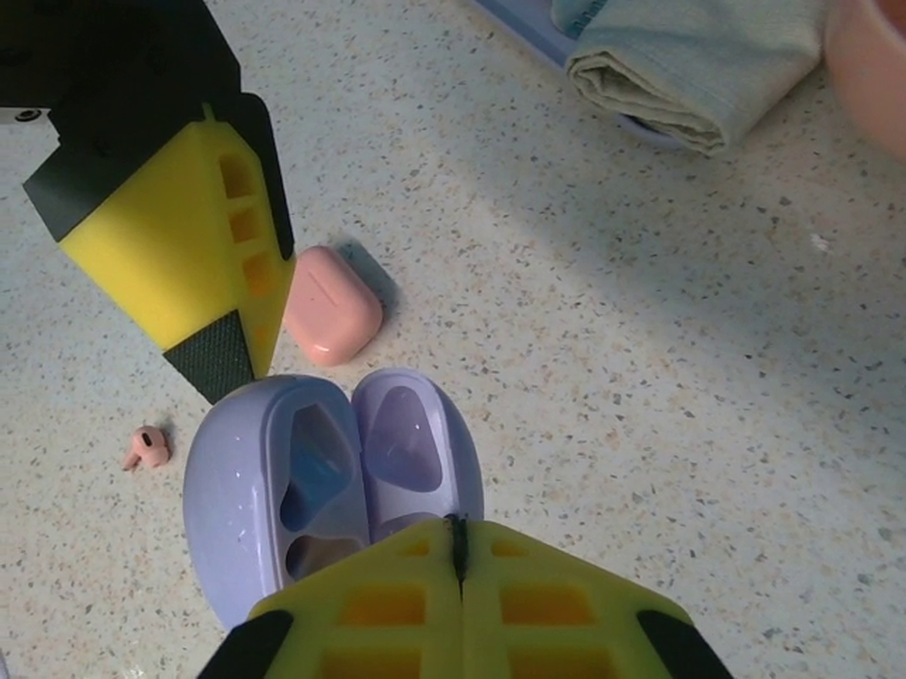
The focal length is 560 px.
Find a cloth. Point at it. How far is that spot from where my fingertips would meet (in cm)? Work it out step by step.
Where the fingertips would meet: pixel (463, 550), depth ~ 9.3 cm
Cloth: pixel (697, 70), depth ~ 20.0 cm
Forward = object depth - fingertip depth = 20.0 - 9.3 = 10.7 cm
Right of the fingertips ~ 8.7 cm
Down from the fingertips ~ -13.5 cm
Distance = sqrt(forward**2 + right**2 + down**2) = sqrt(10.7**2 + 8.7**2 + (-13.5)**2) = 19.3 cm
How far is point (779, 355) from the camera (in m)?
0.213
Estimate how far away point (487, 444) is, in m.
0.244
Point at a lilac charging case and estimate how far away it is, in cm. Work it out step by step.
Pixel: (303, 474)
Edges: (185, 530), (456, 411)
Size in pixels = sqrt((456 - 185)**2 + (530 - 411)**2) = 296 px
Real size ~ 5.0 cm
Depth = focal length * real size / size in pixels = 560 * 5.0 / 296 = 9.5 cm
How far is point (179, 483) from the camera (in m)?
0.294
